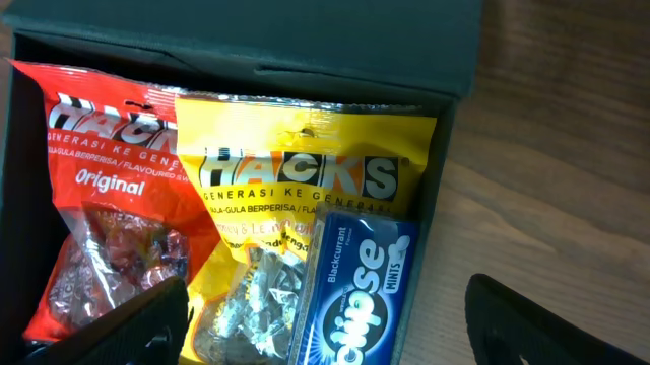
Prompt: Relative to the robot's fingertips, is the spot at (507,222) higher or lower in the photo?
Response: higher

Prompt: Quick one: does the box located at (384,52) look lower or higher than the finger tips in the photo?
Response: higher

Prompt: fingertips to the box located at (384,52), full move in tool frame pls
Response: right 2.2 centimetres, up 6.4 centimetres, forward 5.5 centimetres

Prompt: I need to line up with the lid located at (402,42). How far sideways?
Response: right 2.9 centimetres

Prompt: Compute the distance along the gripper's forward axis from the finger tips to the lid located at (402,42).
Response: approximately 5.8 centimetres

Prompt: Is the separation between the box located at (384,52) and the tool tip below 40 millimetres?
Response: no

